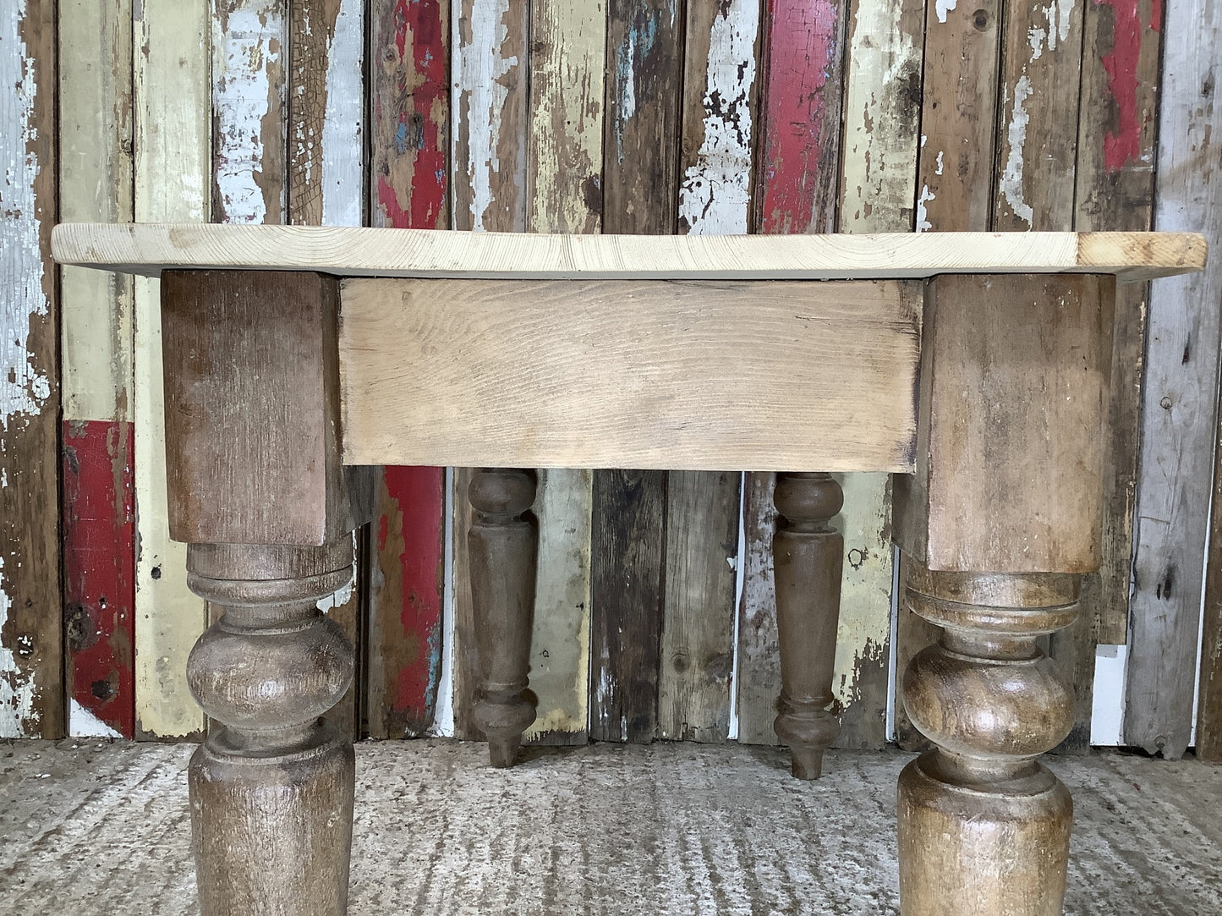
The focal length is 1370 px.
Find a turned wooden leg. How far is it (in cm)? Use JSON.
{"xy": [271, 732], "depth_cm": 98.8}
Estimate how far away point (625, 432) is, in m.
0.96
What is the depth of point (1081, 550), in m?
0.95
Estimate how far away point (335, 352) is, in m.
0.97
